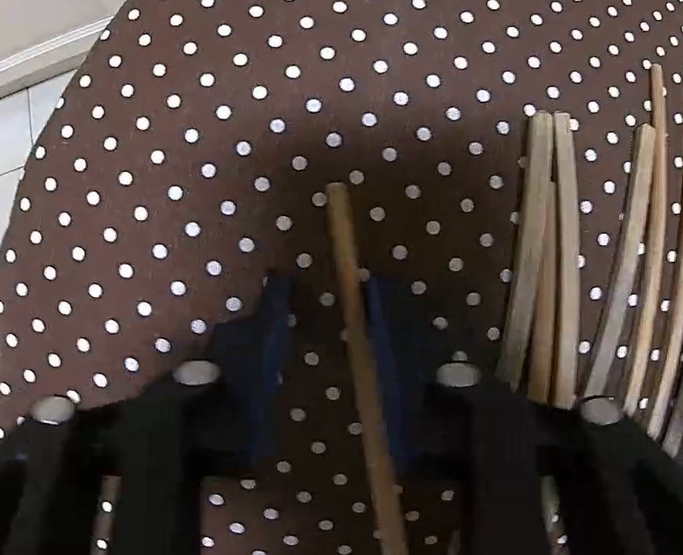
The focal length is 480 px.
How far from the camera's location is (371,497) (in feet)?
0.427

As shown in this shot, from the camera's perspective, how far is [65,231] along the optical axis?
123 millimetres

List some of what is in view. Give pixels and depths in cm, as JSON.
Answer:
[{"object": "single pale chopstick", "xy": [352, 308], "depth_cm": 12.5}]

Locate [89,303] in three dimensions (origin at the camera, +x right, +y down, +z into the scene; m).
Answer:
(-0.072, 0.011, 0.124)

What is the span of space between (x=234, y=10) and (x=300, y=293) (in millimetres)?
87

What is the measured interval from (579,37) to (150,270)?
157 mm

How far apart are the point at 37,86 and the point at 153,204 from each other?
36.35 inches

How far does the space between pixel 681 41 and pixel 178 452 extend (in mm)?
208

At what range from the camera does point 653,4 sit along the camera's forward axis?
5.35 inches

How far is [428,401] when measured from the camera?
0.079m

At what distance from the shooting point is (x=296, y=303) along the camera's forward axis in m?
0.128

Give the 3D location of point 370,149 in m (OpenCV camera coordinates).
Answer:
(0.008, -0.035, 0.129)

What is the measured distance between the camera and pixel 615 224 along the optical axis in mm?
134

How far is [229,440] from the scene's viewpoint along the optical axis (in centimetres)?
7.1

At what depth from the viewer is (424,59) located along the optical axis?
129mm
